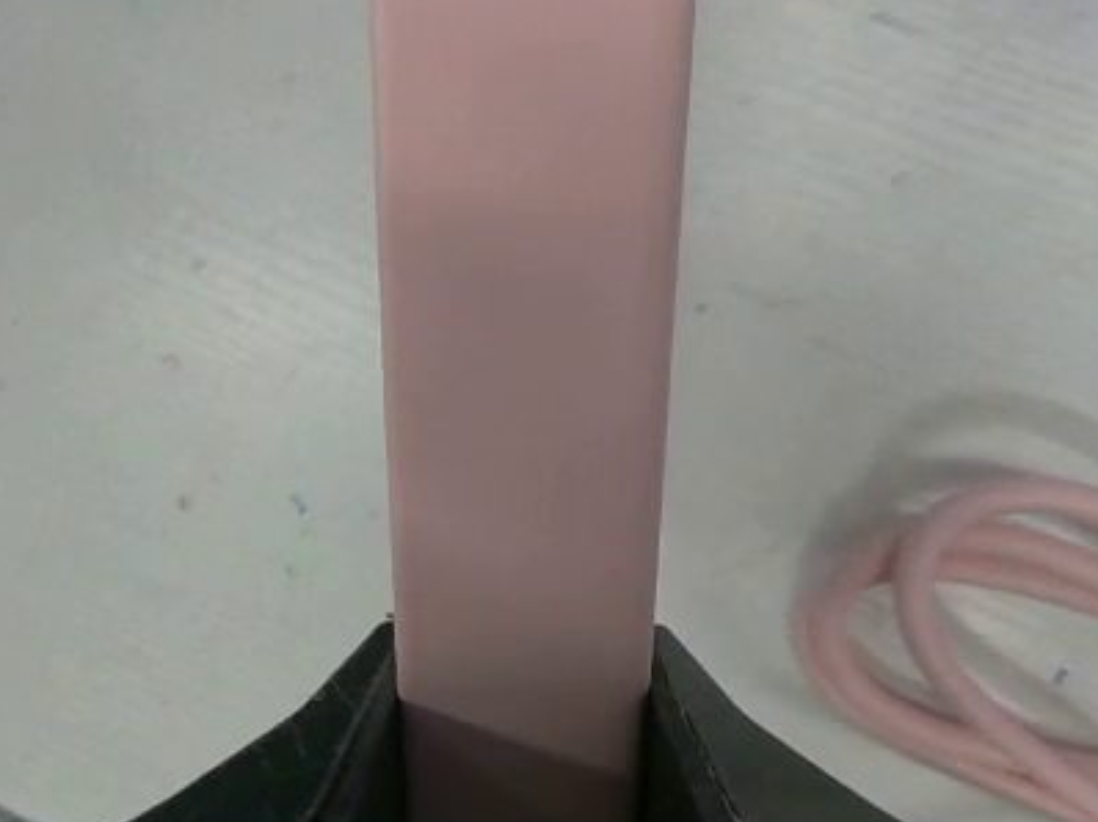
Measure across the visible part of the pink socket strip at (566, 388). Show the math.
Actual size: about 2.6 cm
Opposite edges: (387, 388), (666, 388)
Size in the image = 666 - 387 = 279 px
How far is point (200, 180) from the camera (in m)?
0.249
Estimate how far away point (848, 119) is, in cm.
21.6
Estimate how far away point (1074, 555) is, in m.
0.227
